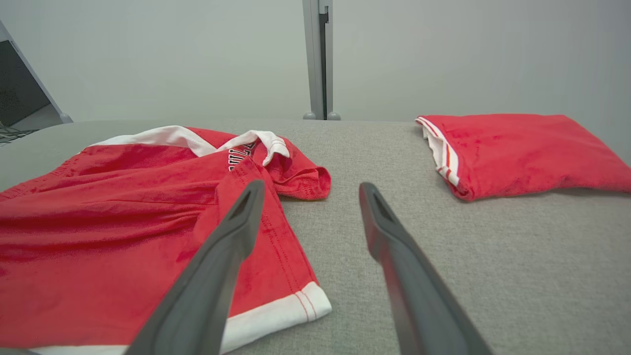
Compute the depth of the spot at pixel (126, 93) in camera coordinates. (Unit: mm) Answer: 775 millimetres.
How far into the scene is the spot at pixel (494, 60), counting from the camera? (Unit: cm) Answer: 53.4 centimetres.
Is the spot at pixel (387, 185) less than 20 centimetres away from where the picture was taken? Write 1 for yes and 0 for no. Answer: 0
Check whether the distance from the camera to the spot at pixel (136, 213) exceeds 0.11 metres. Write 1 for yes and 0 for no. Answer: 1
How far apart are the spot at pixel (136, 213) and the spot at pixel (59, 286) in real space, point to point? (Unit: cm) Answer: 7.6 centimetres.
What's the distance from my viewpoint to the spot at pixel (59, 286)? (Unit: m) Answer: 0.178 metres.
